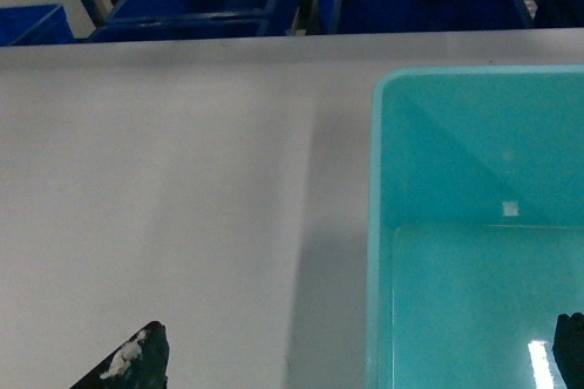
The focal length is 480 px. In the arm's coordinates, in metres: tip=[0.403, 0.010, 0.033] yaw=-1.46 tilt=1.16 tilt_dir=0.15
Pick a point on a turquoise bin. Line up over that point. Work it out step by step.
Turquoise bin: at (530, 184)
Spot straight below the gripper: (366, 379)
Error right in the image ≈ 0.083 m
Error up in the image ≈ 0.105 m
Image right, in the arm's axes = (cos(yaw), sin(yaw)) = (cos(-1.46), sin(-1.46)) = (0.111, -0.994)
Image up, in the arm's axes = (-sin(yaw), cos(yaw)) = (0.994, 0.111)
Move = error right × image right + error up × image up = 0.083 × (0.111, -0.994) + 0.105 × (0.994, 0.111) = (0.114, -0.071) m
New position = tip + move = (0.403, 0.010) + (0.114, -0.071) = (0.517, -0.061) m
Distance to move = √(0.114² + (-0.071)²) = 0.134 m
Lined up to begin with (within 0.02 m)? 0.134 ≥ 0.02, so no
